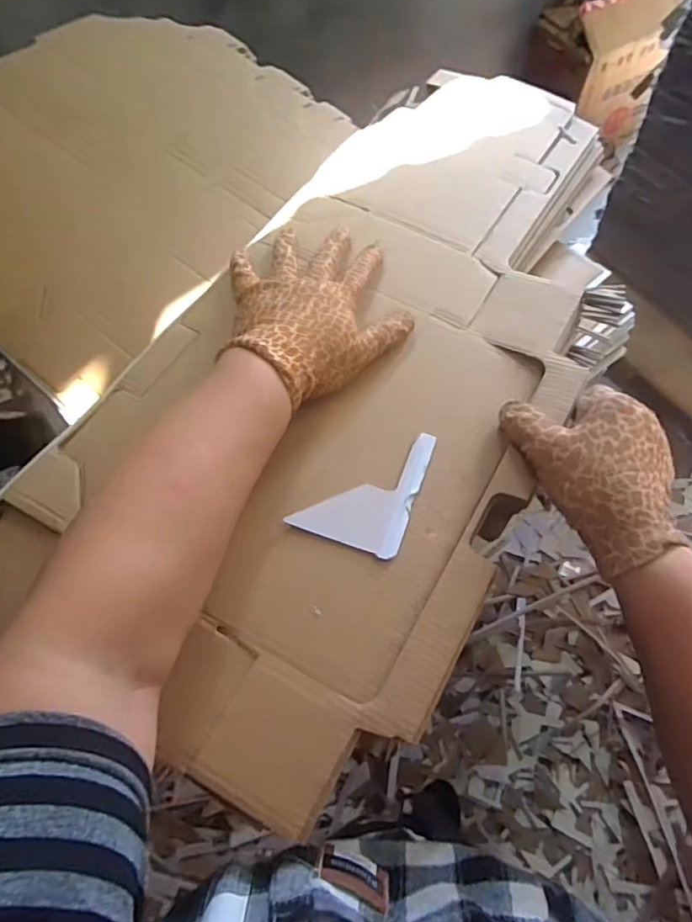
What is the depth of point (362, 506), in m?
0.37
